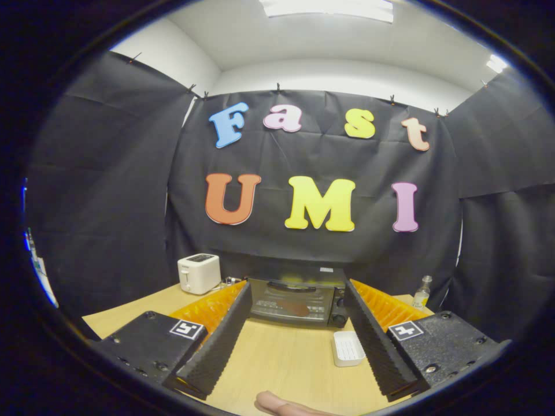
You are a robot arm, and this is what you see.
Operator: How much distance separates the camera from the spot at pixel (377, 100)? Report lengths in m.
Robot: around 0.964 m
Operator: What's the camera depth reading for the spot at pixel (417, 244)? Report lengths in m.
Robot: around 0.792 m
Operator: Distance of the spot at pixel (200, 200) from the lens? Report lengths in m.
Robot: around 1.011 m
